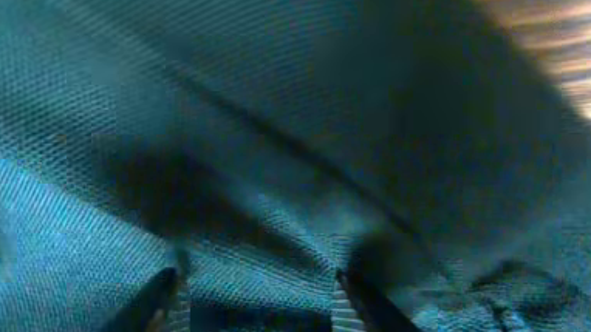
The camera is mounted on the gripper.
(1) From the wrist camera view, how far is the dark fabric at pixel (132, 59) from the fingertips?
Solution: That's about 50 millimetres.
